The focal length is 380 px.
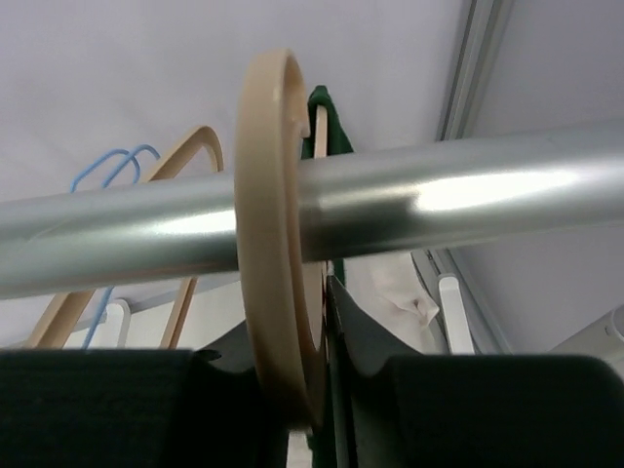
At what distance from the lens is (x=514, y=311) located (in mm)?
513

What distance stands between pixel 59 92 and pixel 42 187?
122mm

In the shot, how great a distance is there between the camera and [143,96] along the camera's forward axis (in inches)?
13.16

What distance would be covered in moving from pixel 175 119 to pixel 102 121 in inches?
2.49

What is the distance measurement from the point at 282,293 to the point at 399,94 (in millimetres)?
404

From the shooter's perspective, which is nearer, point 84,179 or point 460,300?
point 84,179

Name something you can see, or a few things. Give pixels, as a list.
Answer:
- metal rail [440, 195]
- beige wooden hanger [268, 245]

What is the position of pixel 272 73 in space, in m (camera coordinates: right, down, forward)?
(-0.009, -0.033, 0.077)

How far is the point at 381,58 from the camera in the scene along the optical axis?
0.375 metres

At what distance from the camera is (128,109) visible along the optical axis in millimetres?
340

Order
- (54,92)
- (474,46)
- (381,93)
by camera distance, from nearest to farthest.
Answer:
(54,92) → (474,46) → (381,93)

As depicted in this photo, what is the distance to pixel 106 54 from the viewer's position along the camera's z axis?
296mm

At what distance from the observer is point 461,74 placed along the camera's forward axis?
1.326 ft

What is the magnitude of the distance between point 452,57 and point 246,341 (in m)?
0.411

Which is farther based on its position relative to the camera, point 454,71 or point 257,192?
point 454,71

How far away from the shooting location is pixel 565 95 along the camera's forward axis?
0.306 metres

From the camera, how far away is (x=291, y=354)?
6.9cm

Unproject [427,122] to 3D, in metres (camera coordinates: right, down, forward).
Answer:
(0.138, -0.142, 0.473)
